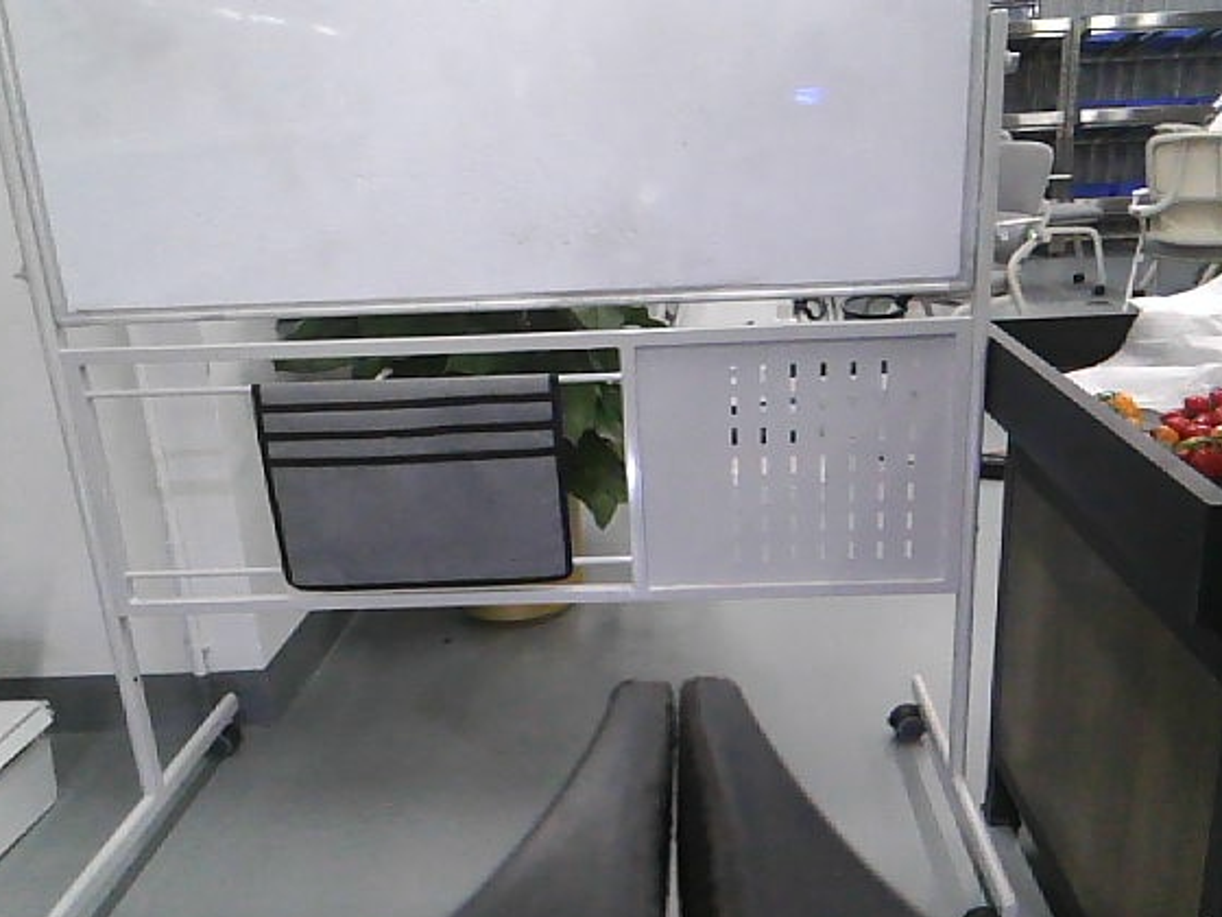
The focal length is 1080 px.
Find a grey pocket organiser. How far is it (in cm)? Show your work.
Position in the image: (406, 481)
Endpoints: (268, 488), (560, 476)
Apparent size = √((560 − 268)² + (488 − 476)²) = 292 px
Real size ≈ 39.1 cm
Depth = focal length × real size ÷ apparent size = 1080 × 39.1 ÷ 292 = 144.6 cm
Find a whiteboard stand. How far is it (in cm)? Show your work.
Position in the image: (810, 448)
Endpoints: (75, 486), (977, 475)
Apparent size = √((977 − 75)² + (486 − 475)²) = 902 px
Real size ≈ 119.5 cm
Depth = focal length × real size ÷ apparent size = 1080 × 119.5 ÷ 902 = 143.1 cm
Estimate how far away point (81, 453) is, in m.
1.446
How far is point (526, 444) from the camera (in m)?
1.408
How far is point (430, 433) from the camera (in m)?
1.407
